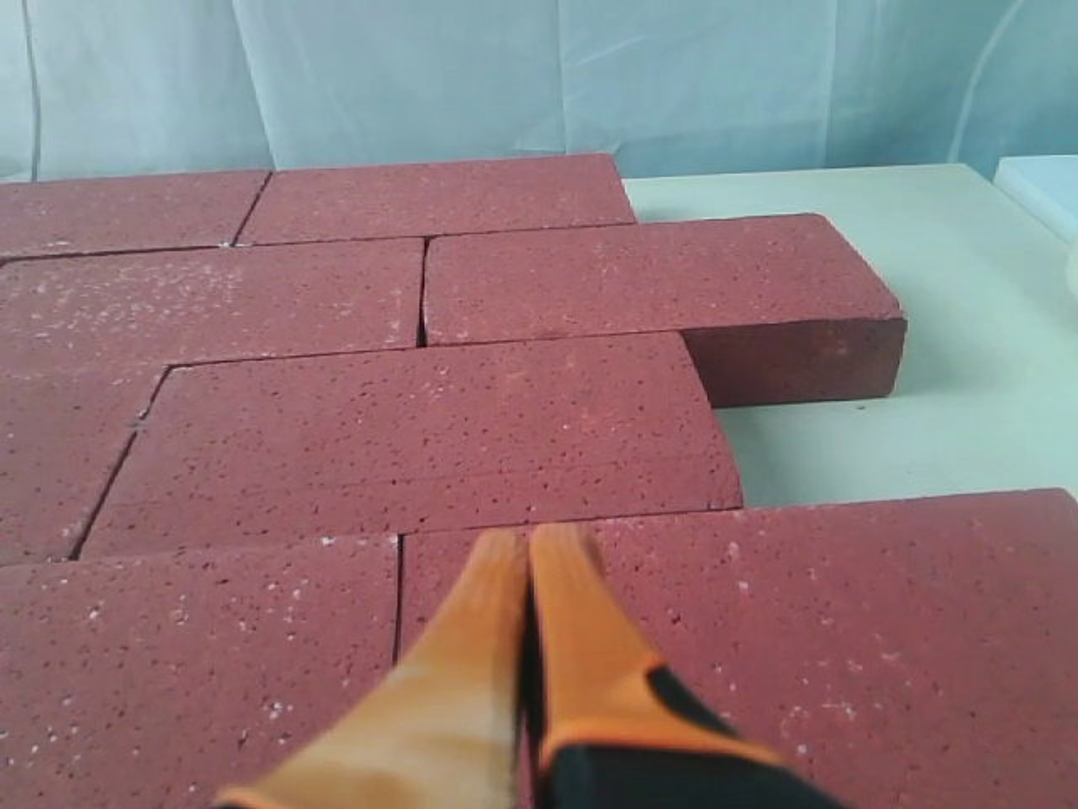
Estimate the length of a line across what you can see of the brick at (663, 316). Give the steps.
Real span ≈ 23.0 cm
Opposite edges: (427, 331), (896, 302)
Apparent span = √((896 − 427)² + (331 − 302)²) = 470 px
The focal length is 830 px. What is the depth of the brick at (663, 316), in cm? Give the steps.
Distance = focal length × real span / apparent span = 830 × 23.0 / 470 = 40.6 cm
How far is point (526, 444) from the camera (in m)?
0.331
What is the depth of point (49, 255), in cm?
48.5
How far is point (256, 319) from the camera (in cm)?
41.7
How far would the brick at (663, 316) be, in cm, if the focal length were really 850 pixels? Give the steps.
Distance = focal length × real span / apparent span = 850 × 23.0 / 470 = 41.6 cm
